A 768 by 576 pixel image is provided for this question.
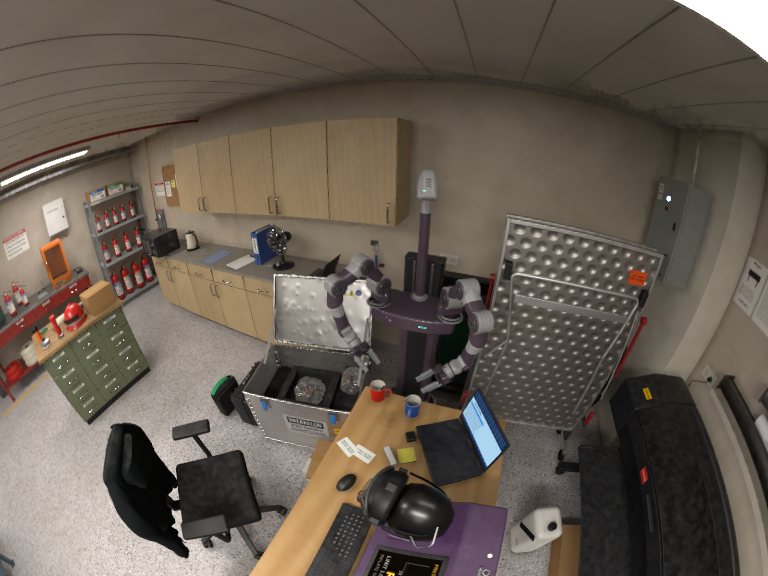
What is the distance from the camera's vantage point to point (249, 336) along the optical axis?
2995mm

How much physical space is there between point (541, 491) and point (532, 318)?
51.44 inches

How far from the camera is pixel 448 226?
2.123 m

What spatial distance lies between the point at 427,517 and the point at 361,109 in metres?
2.363

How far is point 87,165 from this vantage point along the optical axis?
2448 millimetres

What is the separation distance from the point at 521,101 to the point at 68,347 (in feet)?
13.167

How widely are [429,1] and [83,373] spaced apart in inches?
134.87

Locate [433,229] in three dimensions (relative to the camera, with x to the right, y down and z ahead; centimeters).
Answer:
(37.8, -44.7, 217.6)

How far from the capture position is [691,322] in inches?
40.43

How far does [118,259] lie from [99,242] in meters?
0.507

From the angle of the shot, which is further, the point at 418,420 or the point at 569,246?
the point at 418,420

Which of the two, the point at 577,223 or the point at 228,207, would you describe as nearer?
the point at 577,223

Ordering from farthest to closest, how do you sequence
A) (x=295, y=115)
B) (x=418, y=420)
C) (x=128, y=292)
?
1. (x=128, y=292)
2. (x=295, y=115)
3. (x=418, y=420)

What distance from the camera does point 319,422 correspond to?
5.489 ft

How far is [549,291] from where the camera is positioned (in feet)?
4.259

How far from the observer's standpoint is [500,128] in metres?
1.659

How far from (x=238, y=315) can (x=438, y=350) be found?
2031mm

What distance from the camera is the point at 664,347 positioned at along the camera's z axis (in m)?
1.270

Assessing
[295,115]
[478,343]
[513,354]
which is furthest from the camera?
[295,115]

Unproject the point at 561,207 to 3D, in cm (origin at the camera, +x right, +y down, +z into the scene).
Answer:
(125.3, -56.8, 174.2)

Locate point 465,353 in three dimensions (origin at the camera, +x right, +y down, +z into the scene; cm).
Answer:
(35.0, 28.1, 119.8)

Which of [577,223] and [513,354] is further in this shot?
[577,223]

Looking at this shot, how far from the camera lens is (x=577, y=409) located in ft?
5.045
